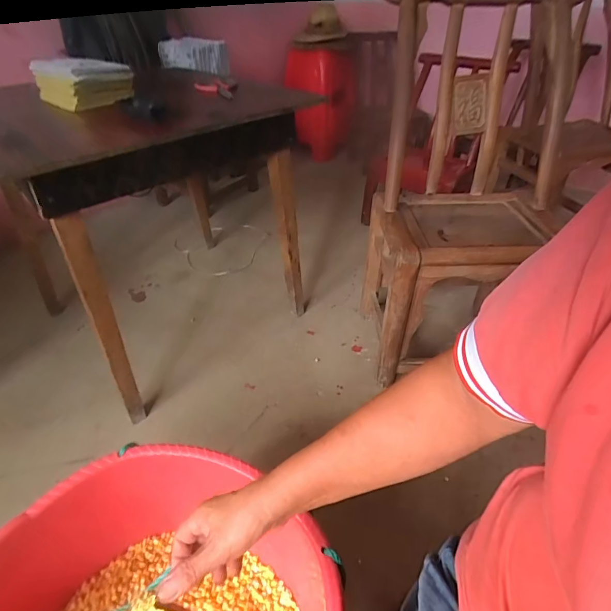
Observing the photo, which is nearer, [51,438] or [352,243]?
[51,438]

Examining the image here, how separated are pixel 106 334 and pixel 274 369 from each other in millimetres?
463

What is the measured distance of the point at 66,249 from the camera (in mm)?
714

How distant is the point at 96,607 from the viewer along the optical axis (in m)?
0.594

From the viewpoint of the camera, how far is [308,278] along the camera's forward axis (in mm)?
1695

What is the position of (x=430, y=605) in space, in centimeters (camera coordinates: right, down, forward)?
(11.1, 26.5, 34.3)

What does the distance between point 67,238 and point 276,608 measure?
0.729m

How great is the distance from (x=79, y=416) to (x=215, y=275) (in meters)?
0.656

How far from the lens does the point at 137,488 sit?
2.071 feet

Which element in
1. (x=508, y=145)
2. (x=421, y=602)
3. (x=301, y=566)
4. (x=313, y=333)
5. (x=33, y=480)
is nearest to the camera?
(x=421, y=602)

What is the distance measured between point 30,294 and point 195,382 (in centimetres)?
75.0

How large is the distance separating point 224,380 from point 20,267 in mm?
958

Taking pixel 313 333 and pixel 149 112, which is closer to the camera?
pixel 149 112

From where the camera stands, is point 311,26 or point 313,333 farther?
point 311,26

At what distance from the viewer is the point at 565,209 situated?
1.781 metres

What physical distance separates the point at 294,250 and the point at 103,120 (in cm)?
55.0

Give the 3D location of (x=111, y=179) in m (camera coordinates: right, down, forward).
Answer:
(-0.342, -0.222, 0.682)

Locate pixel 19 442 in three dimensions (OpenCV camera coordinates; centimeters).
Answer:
(-70.0, 33.5, 94.7)

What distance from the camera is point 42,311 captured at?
128.0 cm

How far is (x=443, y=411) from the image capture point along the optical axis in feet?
1.155

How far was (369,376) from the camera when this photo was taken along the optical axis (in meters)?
1.100

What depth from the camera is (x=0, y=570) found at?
20.16 inches

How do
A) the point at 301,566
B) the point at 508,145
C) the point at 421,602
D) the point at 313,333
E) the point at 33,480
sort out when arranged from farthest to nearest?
1. the point at 508,145
2. the point at 313,333
3. the point at 33,480
4. the point at 301,566
5. the point at 421,602
